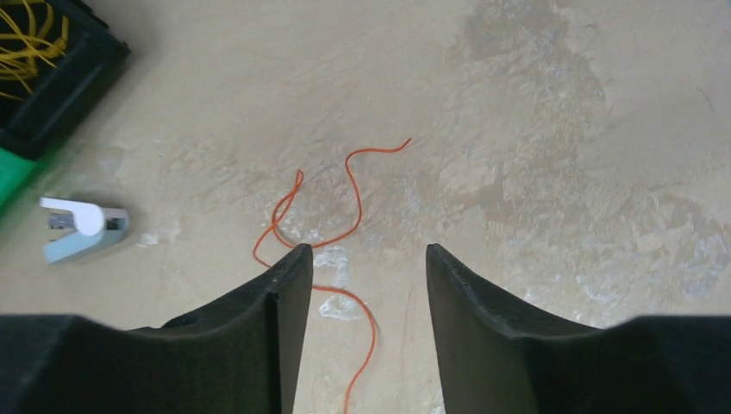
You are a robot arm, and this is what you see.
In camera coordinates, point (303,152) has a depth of 30.3 centimetres.
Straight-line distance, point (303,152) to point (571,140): 20.7 centimetres.
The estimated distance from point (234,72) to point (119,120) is 11.3 centimetres.
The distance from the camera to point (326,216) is 29.7 centimetres.
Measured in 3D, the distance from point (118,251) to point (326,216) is 18.4 centimetres.
